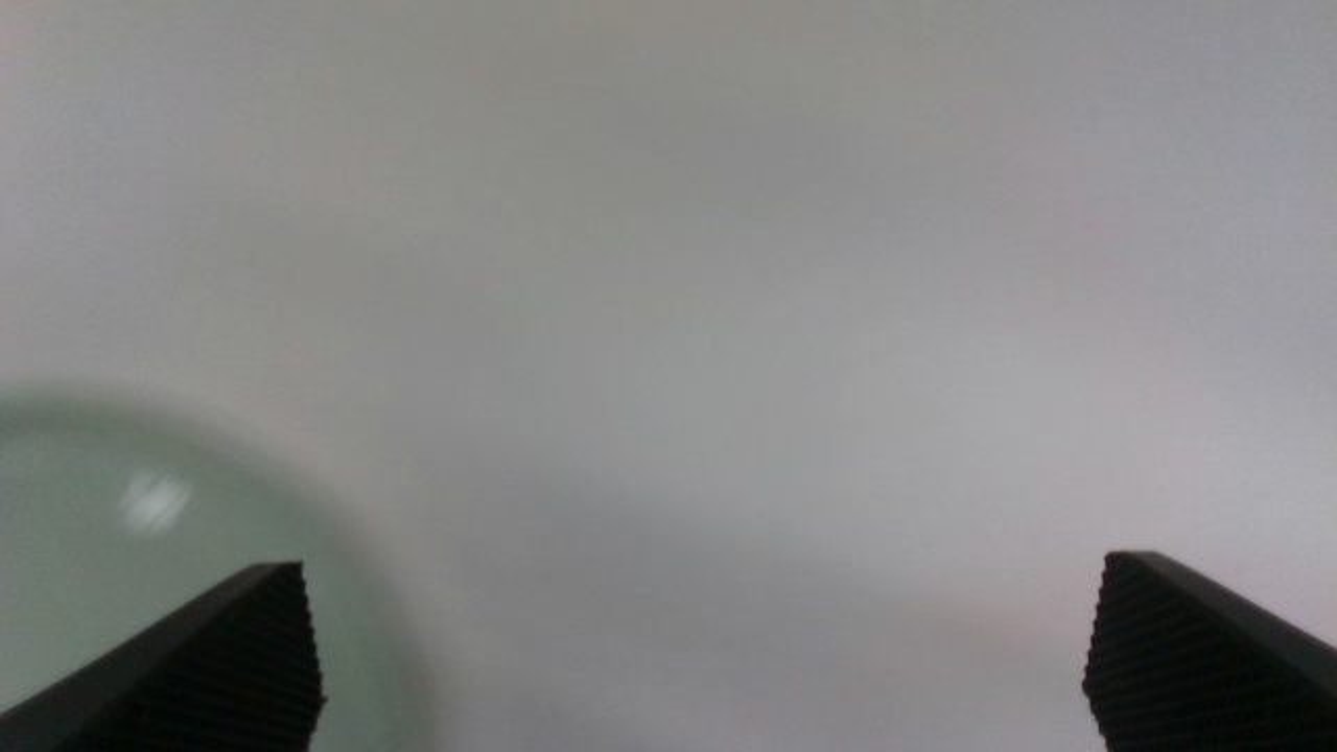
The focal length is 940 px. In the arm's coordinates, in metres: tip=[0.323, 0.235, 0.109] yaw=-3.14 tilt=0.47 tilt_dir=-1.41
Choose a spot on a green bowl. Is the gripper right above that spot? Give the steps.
Green bowl: pixel (126, 554)
Spot straight below the gripper: (733, 555)
Gap right in the image ≈ -0.146 m
Gap up in the image ≈ -0.001 m
Image right, in the arm's axes = (cos(yaw), sin(yaw)) = (cos(-3.14), sin(-3.14)) = (-1.000, -0.002)
Image up, in the arm's axes = (-sin(yaw), cos(yaw)) = (0.002, -1.000)
Move = gap right * image right + gap up * image up = -0.146 * (-1.000, -0.002) + (-0.001) * (0.002, -1.000) = (0.146, 0.001) m
Goal = tip + move = (0.323, 0.235) + (0.146, 0.001) = (0.469, 0.236) m
Distance to move = sqrt(0.146^2 + 0.001^2) = 0.146 m
Lined up (within 0.02 m)? 0.146 >= 0.02, so no
